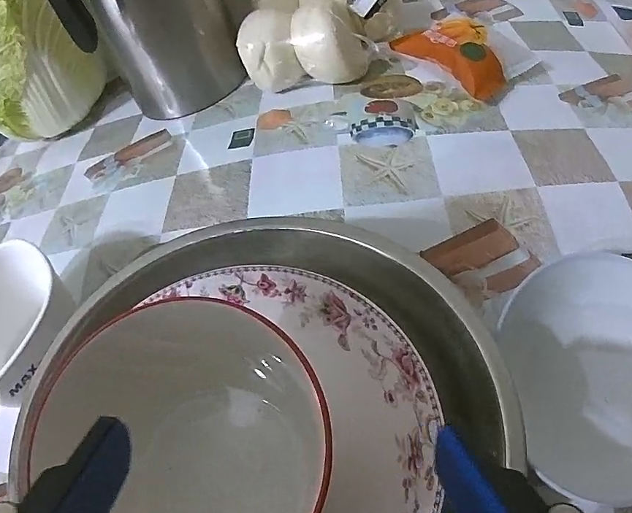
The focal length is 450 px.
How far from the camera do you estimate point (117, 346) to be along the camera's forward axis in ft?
0.53

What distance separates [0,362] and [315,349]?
0.836ft

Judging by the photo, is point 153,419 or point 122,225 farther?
point 122,225

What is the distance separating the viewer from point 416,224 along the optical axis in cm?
27.8

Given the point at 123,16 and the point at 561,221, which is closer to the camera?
the point at 561,221

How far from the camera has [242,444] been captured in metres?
0.19

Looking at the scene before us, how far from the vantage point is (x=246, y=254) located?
22.2 centimetres

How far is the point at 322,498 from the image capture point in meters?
0.11

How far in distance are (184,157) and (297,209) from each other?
0.422 feet

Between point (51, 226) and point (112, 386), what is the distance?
261mm

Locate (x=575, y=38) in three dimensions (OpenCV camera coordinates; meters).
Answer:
(0.277, -0.235, 0.376)

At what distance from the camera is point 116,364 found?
16.2cm

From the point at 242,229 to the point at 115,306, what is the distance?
0.259ft

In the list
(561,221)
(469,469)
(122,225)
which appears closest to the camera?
(469,469)

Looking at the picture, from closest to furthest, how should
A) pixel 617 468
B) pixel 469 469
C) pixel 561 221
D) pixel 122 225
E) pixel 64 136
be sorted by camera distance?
1. pixel 469 469
2. pixel 617 468
3. pixel 561 221
4. pixel 122 225
5. pixel 64 136

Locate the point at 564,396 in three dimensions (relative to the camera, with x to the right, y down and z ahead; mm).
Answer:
(121, 64, 184)

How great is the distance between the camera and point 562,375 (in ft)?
0.62

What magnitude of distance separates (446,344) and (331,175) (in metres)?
0.17

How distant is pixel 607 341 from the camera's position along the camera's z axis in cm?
18.9

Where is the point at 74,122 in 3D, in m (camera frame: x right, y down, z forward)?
(-0.265, -0.156, 0.433)

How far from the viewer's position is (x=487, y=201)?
277 mm

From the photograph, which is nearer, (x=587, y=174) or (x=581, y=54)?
(x=587, y=174)

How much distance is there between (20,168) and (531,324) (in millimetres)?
526
